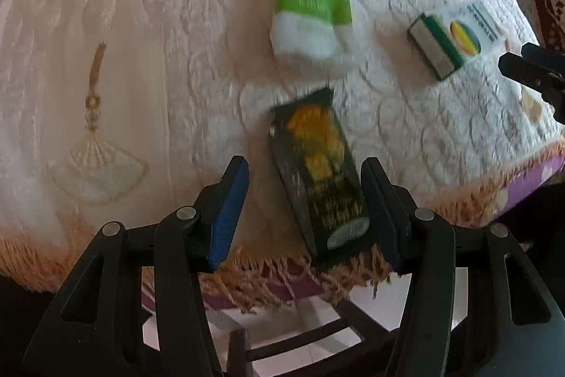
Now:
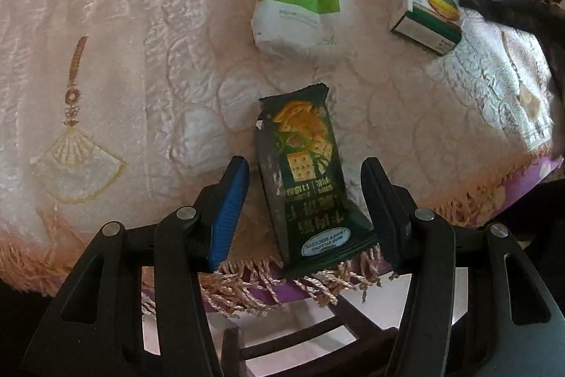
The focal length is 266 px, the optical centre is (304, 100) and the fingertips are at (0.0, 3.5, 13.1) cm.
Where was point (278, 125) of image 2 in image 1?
[292, 129]
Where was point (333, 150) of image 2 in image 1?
[346, 151]
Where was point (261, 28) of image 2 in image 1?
[279, 39]
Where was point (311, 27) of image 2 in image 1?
[325, 38]
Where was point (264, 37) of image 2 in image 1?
[282, 48]
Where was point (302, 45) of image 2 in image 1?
[317, 56]
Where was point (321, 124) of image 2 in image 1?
[332, 127]
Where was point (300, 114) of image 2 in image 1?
[311, 118]
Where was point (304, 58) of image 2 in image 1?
[319, 68]
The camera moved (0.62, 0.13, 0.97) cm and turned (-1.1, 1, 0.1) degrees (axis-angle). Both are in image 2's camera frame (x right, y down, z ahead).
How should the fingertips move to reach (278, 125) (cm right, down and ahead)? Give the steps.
Same point in image 1: (292, 129)
Lens distortion: too large to triangulate
Estimated depth ≈ 11.6 cm
Right of the camera = (x - centre x) × depth / focal length = (278 - 304) × 11.6 / 266 = -1.1 cm
Down from the camera = (y - centre y) × depth / focal length = (125 - 100) × 11.6 / 266 = 1.1 cm
Offset = (right, down, depth) - fingertips = (-1.1, 1.1, 11.6) - (0.0, 3.5, 13.1) = (-1.1, -2.4, -1.5) cm
Between the fingers? no
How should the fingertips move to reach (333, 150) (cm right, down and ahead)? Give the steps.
Same point in image 1: (346, 151)
Lens distortion: too large to triangulate
Estimated depth ≈ 11.7 cm
Right of the camera = (x - centre x) × depth / focal length = (333 - 304) × 11.7 / 266 = 1.3 cm
Down from the camera = (y - centre y) × depth / focal length = (150 - 100) × 11.7 / 266 = 2.2 cm
Offset = (right, down, depth) - fingertips = (1.3, 2.2, 11.7) - (0.0, 3.5, 13.1) = (1.3, -1.3, -1.4) cm
Between the fingers? maybe
